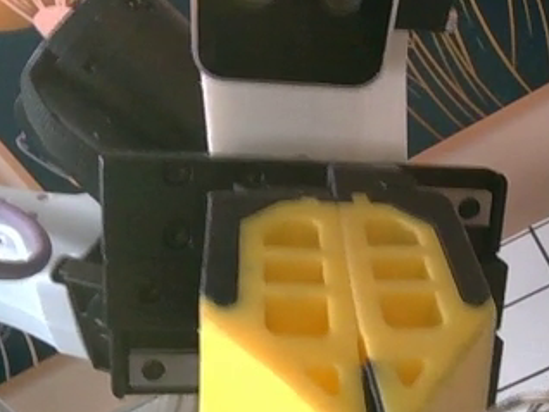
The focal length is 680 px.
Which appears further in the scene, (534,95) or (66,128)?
(534,95)

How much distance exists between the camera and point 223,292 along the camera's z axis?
4.56 inches

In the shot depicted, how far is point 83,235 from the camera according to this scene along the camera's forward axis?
1.047 ft

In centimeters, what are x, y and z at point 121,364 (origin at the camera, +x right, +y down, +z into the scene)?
(-3.8, 4.0, 17.5)

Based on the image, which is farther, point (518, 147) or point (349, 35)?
point (518, 147)

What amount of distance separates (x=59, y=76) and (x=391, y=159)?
11.4 cm

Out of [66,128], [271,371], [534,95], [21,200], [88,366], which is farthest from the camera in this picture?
[88,366]

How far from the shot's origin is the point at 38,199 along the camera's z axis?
340mm

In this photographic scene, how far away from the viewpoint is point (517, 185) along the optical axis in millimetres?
728

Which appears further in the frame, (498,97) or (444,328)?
(498,97)

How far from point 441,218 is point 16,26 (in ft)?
2.154

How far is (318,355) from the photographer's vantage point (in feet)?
0.339

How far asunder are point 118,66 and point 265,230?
0.378 ft

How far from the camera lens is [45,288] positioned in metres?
0.292

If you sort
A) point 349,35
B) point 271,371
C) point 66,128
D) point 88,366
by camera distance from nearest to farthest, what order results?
point 271,371 → point 349,35 → point 66,128 → point 88,366

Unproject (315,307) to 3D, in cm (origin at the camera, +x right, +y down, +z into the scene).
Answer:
(0.7, 1.7, 11.5)

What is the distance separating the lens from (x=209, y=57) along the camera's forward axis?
0.158m

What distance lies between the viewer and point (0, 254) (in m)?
0.321

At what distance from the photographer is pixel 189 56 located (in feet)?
0.783

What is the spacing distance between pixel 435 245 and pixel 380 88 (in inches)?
1.96

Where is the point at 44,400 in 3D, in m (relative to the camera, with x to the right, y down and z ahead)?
(-0.298, 0.255, 0.906)

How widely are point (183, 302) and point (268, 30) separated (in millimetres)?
68

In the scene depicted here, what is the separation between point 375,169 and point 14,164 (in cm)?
68.3
